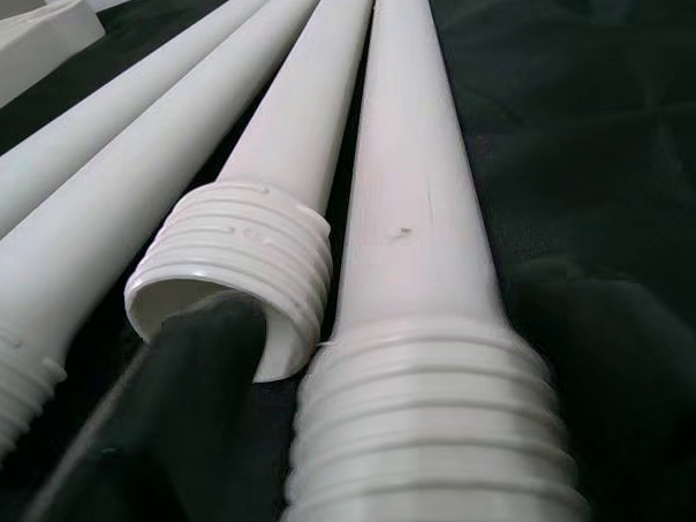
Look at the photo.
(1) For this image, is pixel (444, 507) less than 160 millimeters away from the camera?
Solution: Yes.
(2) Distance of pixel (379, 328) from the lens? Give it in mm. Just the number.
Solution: 90
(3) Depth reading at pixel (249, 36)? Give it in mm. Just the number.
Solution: 241
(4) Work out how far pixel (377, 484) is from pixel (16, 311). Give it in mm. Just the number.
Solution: 103
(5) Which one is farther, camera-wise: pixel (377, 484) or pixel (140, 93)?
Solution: pixel (140, 93)
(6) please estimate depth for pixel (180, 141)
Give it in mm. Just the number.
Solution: 181
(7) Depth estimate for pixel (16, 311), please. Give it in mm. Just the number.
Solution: 118
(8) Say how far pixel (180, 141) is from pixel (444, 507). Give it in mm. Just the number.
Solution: 162
